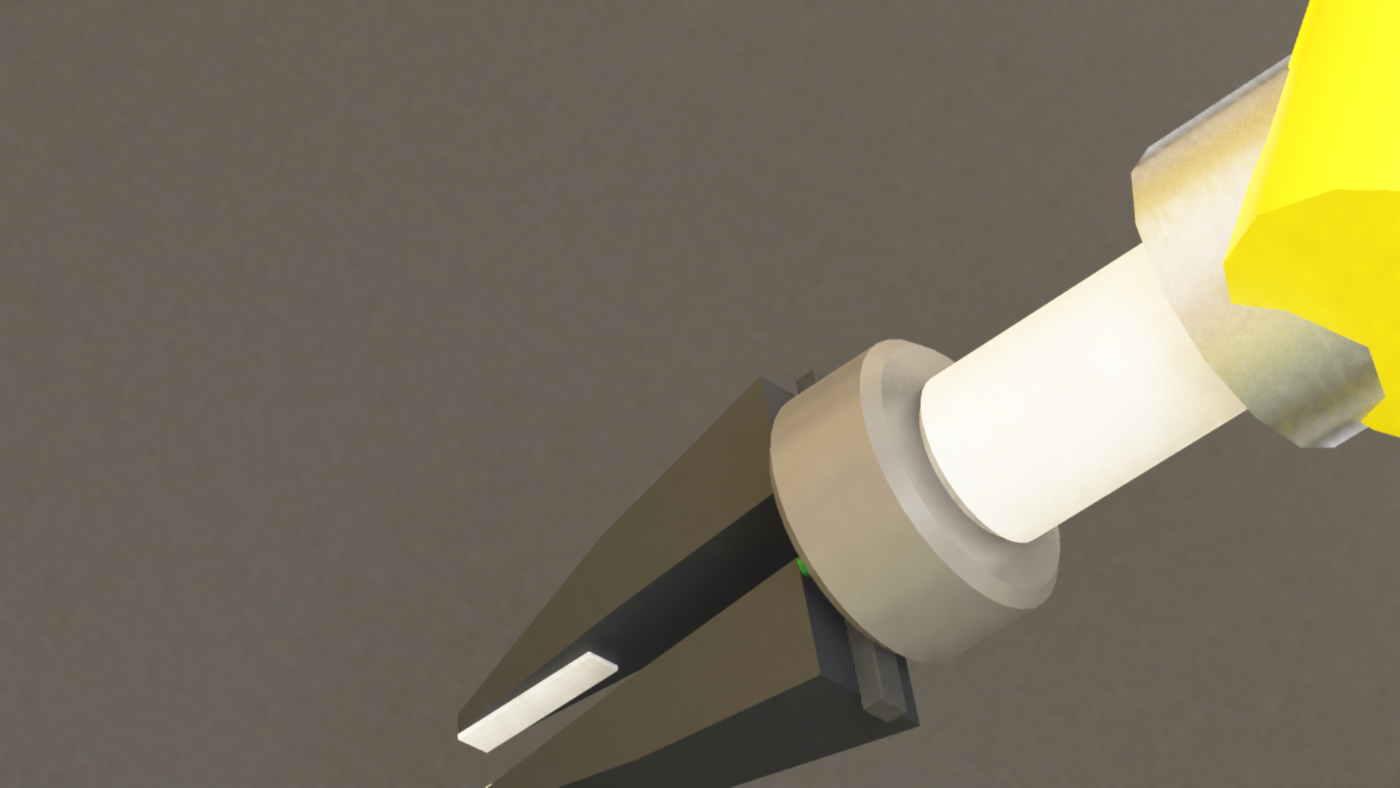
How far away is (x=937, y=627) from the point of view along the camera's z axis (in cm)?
91.7

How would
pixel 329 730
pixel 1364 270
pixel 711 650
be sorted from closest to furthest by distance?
pixel 1364 270 < pixel 711 650 < pixel 329 730

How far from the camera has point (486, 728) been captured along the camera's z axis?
998 millimetres

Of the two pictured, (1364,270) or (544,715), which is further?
(544,715)

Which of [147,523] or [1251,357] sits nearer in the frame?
[1251,357]

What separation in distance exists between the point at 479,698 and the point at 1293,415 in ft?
0.728

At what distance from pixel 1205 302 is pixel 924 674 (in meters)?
0.310

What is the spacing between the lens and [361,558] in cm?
117.4

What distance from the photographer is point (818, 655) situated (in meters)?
0.916

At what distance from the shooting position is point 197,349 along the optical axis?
1.206 m

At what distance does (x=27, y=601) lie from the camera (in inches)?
46.01

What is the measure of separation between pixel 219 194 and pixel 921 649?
1.229ft

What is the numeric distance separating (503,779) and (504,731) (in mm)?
21

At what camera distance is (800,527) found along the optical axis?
914 millimetres

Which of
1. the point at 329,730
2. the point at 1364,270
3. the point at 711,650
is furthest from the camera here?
the point at 329,730

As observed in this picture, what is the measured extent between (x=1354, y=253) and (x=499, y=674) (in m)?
0.255

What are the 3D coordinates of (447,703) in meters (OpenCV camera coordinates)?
(-0.067, 0.082, 1.153)

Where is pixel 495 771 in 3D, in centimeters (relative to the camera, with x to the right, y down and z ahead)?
(-5.4, 9.9, 114.3)

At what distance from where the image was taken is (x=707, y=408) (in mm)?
1195

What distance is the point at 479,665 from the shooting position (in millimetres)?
1158

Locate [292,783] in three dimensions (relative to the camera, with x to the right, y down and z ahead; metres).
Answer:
(-0.107, 0.102, 1.142)

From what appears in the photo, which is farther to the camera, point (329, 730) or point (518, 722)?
point (329, 730)

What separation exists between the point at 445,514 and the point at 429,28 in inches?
6.26
